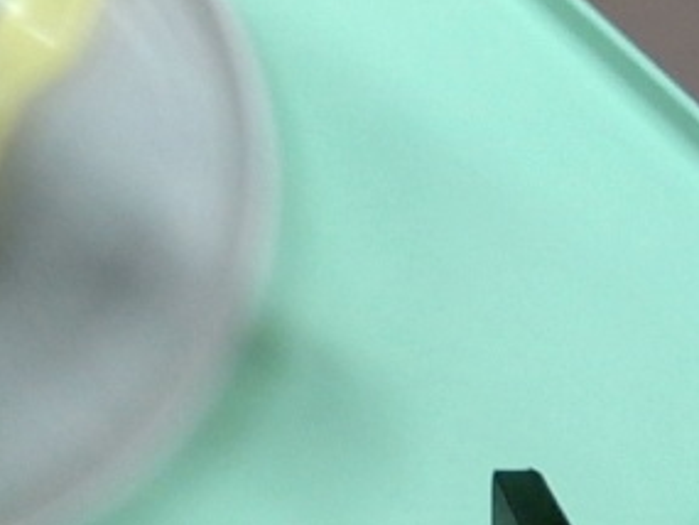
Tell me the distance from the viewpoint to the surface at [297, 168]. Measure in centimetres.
26.5
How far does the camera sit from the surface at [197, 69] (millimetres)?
260
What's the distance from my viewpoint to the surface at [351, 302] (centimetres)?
26.5
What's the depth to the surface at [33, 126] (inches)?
10.2
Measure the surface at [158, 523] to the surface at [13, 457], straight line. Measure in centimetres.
4.3
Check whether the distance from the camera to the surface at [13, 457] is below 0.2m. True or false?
false
